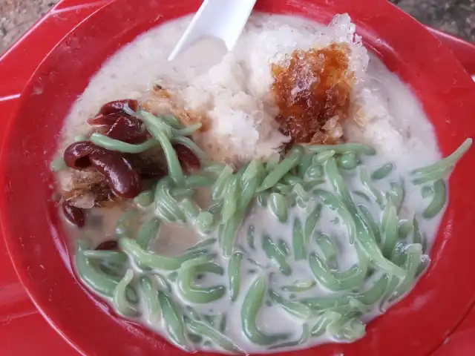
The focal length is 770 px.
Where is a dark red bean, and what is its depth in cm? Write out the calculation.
Location: (118, 173)
Opposite edges: (91, 154), (138, 193)
Size in the image = √((138 − 91)² + (193 − 154)²) = 61 px
Physical size ≈ 1.7 cm
Distance from the camera = focal length × physical size / size in the image = 770 × 1.7 / 61 = 21.5 cm
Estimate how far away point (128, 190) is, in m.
0.214
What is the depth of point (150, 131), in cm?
22.5
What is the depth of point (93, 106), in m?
0.239
